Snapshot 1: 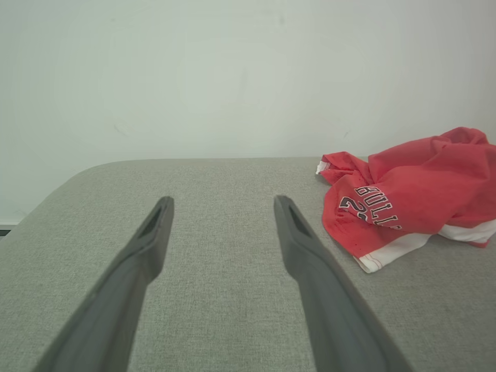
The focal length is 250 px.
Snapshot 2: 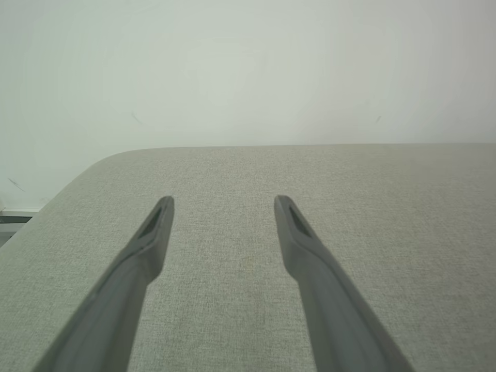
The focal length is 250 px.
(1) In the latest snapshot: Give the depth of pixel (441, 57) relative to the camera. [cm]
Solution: 56.6 centimeters.
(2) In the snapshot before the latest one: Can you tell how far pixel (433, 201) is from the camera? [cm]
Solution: 24.8 centimeters.
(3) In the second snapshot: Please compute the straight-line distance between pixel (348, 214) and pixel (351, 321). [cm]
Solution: 24.6 centimeters.
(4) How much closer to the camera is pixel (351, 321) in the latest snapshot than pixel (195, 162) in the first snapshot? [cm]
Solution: 43.3 centimeters.
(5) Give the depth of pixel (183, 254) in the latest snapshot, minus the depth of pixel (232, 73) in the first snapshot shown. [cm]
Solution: -35.0 centimeters.
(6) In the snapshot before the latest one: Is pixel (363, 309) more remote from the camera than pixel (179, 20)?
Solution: No.
